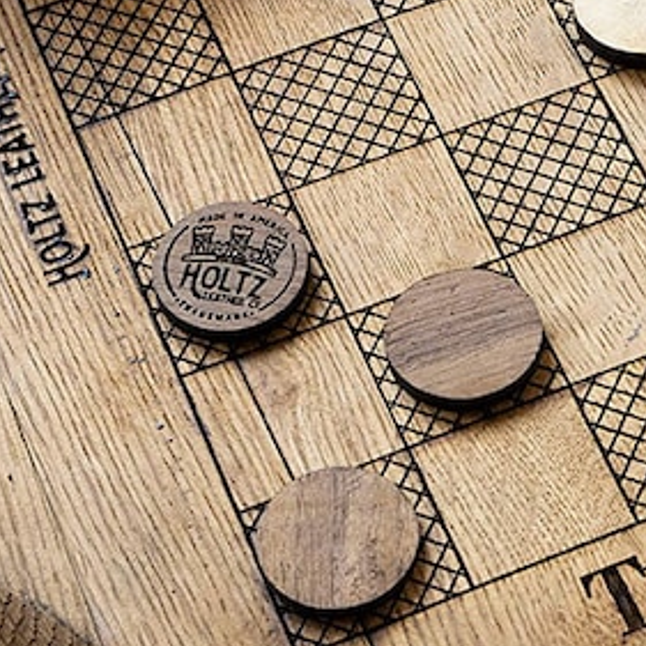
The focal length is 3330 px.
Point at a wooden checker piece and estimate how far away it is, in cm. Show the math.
Location: (336, 541)
Endpoints: (256, 559), (419, 523)
Span in pixels = √((419 − 256)² + (559 − 523)²) = 167 px
Real span ≈ 4.4 cm
Distance from the camera = focal length × real span / span in pixels = 3330 × 4.4 / 167 = 87.7 cm
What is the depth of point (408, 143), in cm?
96.2
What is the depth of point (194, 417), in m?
0.909
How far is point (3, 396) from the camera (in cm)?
91.2
